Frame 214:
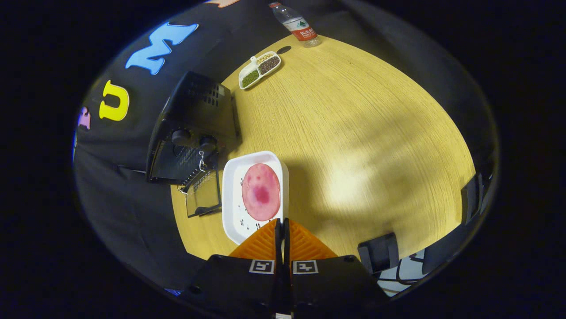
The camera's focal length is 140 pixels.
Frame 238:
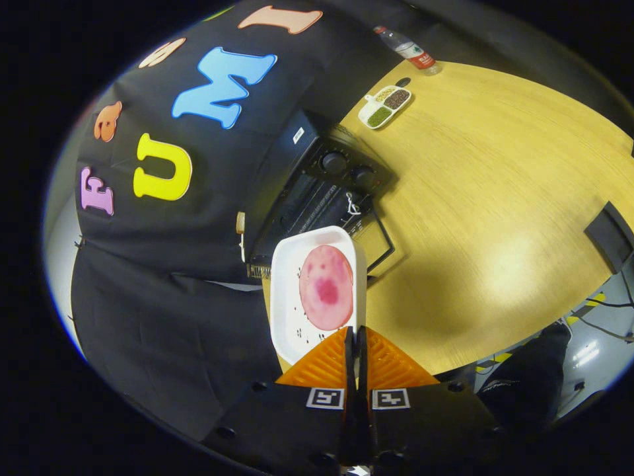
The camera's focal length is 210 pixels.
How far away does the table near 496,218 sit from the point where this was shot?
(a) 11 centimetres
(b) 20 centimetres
b
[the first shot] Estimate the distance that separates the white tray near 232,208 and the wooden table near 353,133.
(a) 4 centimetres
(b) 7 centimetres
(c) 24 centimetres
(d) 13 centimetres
c
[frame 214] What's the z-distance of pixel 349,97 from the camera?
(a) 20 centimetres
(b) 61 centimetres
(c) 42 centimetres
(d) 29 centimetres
a
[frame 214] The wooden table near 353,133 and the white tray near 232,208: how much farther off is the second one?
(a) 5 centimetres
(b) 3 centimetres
b
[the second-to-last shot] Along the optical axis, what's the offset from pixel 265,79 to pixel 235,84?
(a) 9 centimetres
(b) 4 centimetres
a
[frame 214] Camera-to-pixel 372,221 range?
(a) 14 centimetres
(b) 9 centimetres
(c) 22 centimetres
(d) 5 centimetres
a
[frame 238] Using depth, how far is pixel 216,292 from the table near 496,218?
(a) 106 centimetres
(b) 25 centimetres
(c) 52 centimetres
a
